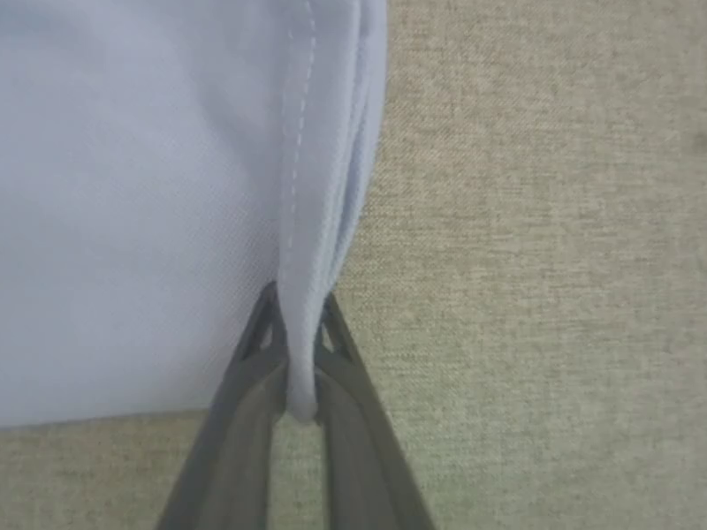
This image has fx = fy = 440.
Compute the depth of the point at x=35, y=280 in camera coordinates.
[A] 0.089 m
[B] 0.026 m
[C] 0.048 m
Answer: [A] 0.089 m
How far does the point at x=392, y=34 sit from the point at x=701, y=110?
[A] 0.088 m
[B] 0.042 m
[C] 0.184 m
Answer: [A] 0.088 m
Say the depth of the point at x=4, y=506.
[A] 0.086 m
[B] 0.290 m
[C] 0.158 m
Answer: [A] 0.086 m
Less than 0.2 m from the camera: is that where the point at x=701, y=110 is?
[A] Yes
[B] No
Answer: [A] Yes
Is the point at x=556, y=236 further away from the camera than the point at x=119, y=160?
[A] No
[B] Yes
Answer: [B] Yes
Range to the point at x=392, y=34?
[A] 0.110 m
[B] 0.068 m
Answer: [A] 0.110 m
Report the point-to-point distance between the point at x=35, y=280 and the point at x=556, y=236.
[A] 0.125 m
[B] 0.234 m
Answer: [A] 0.125 m
